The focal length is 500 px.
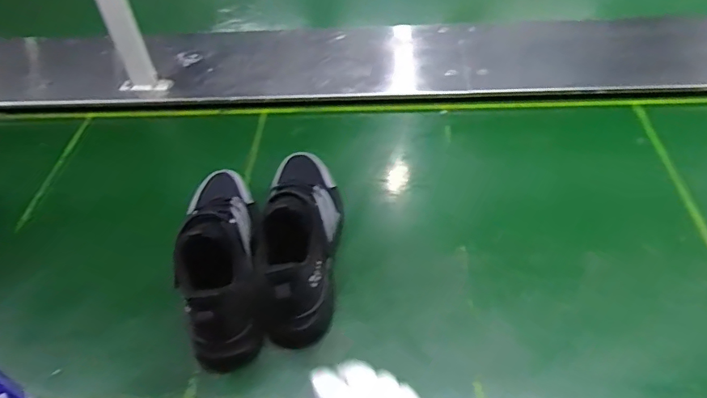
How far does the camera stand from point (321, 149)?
89.2cm

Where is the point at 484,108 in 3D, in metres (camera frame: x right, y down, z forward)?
(0.235, -0.162, 0.902)

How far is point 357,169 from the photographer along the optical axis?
86.2 centimetres

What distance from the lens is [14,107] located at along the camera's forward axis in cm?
91.3

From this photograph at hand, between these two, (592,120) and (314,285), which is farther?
(592,120)

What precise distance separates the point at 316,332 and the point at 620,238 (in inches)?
17.44

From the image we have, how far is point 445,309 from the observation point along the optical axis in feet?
2.036

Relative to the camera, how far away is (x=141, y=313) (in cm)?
64.4

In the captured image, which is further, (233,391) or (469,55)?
(469,55)

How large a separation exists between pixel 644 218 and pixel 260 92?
26.92 inches

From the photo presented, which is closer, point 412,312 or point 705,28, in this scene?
point 412,312

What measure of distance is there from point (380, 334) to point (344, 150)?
15.15 inches

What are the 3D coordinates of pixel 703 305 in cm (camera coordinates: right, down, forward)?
(43.2, 13.1, 61.9)

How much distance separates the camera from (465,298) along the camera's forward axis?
2.067 feet

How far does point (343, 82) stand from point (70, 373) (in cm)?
65.8

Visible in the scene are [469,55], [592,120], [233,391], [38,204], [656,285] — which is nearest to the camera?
[233,391]

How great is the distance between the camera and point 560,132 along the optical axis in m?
0.851

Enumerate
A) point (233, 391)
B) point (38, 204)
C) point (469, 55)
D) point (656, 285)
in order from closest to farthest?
point (233, 391) → point (656, 285) → point (38, 204) → point (469, 55)

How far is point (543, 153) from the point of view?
2.703 feet

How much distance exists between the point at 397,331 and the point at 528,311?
167mm

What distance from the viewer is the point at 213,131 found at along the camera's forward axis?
2.980 feet

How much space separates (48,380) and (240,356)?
227 millimetres

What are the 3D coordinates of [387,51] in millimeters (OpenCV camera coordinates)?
(73, -313, 1062)
